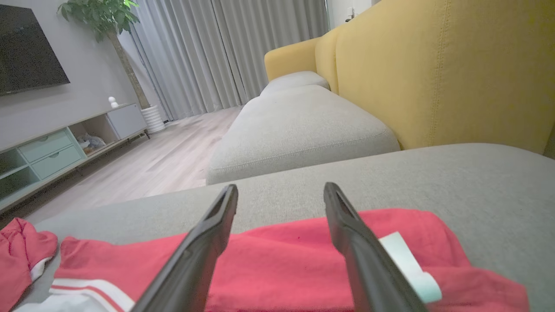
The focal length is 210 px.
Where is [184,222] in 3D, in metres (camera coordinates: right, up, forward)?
(-0.134, -0.070, 0.306)

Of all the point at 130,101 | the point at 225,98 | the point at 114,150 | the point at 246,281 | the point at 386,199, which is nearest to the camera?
the point at 246,281

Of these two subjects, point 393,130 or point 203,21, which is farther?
point 203,21

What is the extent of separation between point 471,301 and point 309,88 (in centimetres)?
129.5

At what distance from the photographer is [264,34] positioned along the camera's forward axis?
3.107 meters

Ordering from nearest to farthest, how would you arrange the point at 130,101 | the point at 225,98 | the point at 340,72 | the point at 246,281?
1. the point at 246,281
2. the point at 340,72
3. the point at 130,101
4. the point at 225,98

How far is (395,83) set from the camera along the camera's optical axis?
22.57 inches

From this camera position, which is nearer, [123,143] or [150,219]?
[150,219]

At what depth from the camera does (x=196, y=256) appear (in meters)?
0.069

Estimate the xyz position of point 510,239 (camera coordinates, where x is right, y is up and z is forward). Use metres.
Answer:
(0.208, -0.059, 0.180)

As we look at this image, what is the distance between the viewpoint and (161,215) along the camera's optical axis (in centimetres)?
34.5

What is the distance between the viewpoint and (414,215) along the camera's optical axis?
8.06 inches

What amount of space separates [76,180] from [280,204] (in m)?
2.542

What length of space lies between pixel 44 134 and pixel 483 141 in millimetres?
2633

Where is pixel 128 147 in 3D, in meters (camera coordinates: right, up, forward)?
(-1.885, 0.331, 2.672)

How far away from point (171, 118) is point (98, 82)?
1.271 meters

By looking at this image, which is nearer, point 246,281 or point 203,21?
point 246,281

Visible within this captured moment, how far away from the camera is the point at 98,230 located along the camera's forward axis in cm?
34.9

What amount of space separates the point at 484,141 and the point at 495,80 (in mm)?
131

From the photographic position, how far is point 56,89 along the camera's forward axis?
6.752 ft

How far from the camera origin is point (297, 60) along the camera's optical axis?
8.190 ft

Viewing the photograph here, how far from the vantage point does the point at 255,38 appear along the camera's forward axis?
313.5 centimetres

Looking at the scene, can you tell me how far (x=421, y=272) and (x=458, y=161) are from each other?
0.824ft
